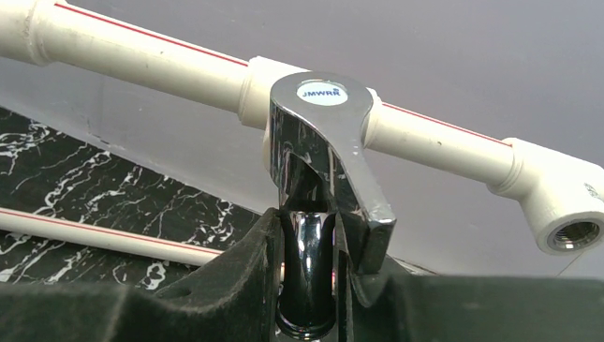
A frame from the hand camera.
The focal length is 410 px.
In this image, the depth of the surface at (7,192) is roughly 56.8 centimeters.
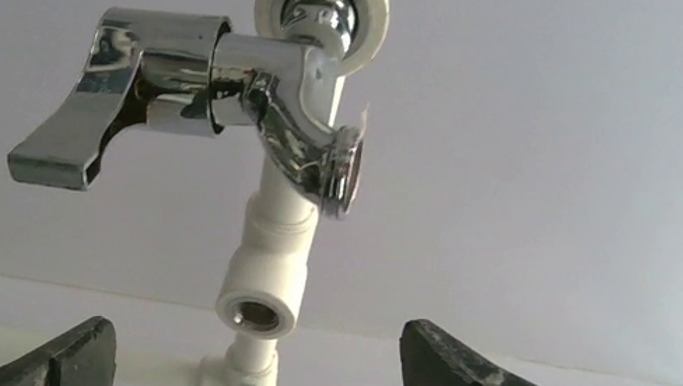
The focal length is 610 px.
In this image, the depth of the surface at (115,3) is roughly 55.4 centimeters.
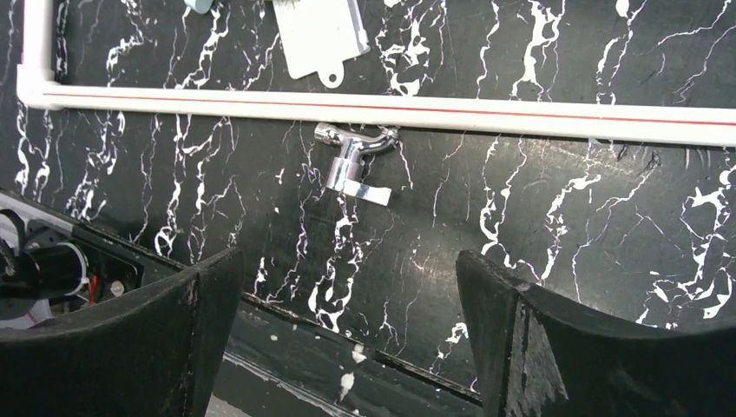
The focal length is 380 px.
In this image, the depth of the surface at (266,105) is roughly 35.0 centimeters.
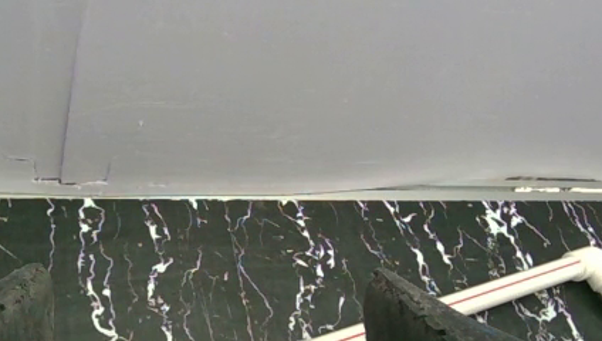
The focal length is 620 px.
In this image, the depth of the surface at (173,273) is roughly 55.4 centimeters.
